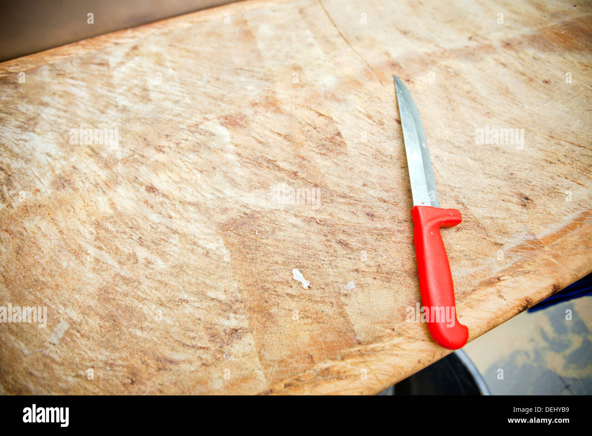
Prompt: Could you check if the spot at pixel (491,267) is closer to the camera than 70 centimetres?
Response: yes

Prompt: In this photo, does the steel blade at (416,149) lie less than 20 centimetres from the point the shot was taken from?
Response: no

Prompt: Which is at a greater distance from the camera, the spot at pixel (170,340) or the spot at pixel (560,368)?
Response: the spot at pixel (560,368)

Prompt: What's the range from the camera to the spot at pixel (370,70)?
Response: 48.9 centimetres

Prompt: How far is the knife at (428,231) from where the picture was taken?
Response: 35.9 centimetres

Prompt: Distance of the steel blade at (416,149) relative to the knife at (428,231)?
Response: 9.8 centimetres

